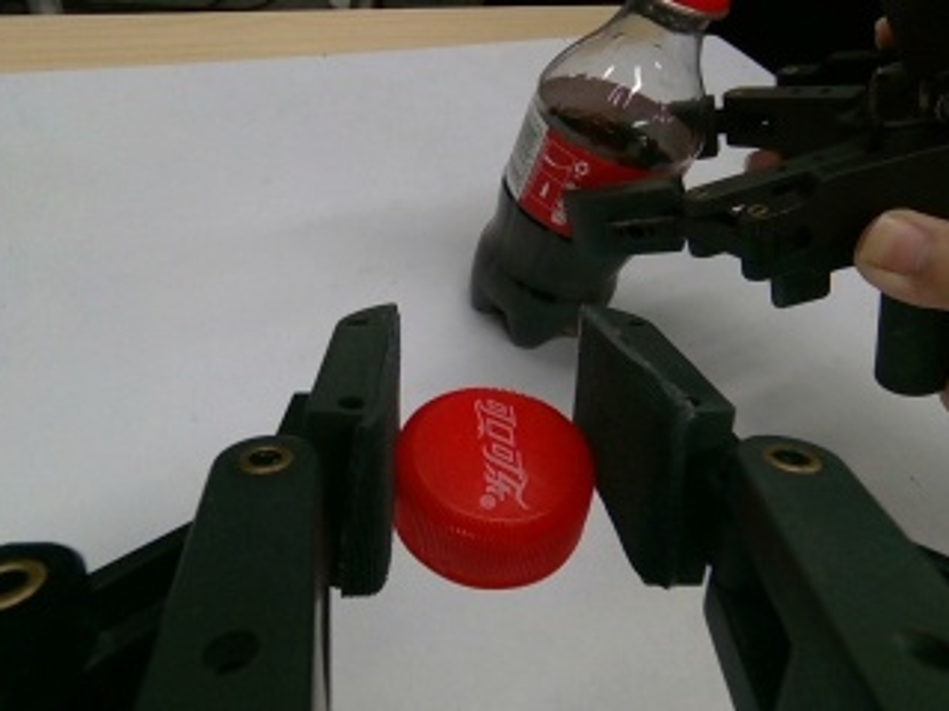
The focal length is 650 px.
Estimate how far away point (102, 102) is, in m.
0.319
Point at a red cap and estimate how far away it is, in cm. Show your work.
Location: (493, 463)
Endpoints: (490, 588), (498, 393)
Span in pixels = sqrt((498 - 490)**2 + (588 - 393)**2) = 195 px
Actual span ~ 3.0 cm
Distance from the camera = focal length * actual span / span in pixels = 650 * 3.0 / 195 = 10.0 cm
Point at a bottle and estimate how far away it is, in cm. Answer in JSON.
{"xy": [612, 131], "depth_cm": 20.9}
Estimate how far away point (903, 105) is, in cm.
19.0
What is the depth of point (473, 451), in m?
0.095
